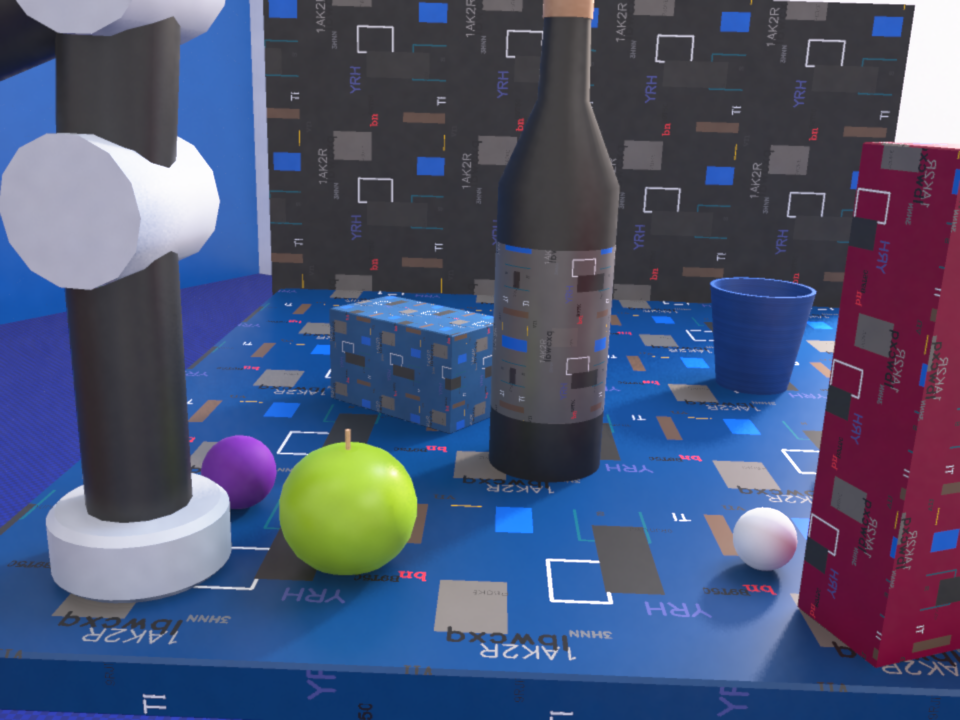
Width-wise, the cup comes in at 0.073m.
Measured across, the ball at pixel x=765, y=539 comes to 0.031m.
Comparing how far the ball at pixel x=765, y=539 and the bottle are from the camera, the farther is the bottle.
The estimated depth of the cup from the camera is 0.759m.
